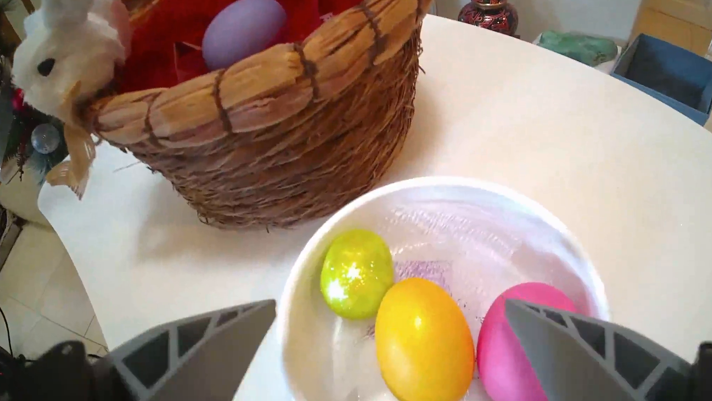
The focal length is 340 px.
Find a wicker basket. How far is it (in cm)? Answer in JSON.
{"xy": [275, 139], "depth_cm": 16.6}
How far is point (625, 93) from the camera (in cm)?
27.9
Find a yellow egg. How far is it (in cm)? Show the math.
Position in the image: (423, 337)
Endpoints: (377, 357), (469, 331)
Size in pixels = √((469 - 377)² + (357 - 331)²) = 96 px
True size ≈ 3.8 cm
Distance = focal length · true size / size in pixels = 340 · 3.8 / 96 = 13.5 cm
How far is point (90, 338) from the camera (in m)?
1.047
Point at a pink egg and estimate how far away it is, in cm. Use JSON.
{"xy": [510, 381], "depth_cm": 12.4}
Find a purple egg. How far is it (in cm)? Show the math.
Position in the image: (247, 25)
Endpoints: (201, 48), (284, 9)
Size in pixels = √((284 - 201)² + (48 - 9)²) = 92 px
True size ≈ 5.0 cm
Distance = focal length · true size / size in pixels = 340 · 5.0 / 92 = 18.5 cm
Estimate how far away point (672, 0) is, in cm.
172.7
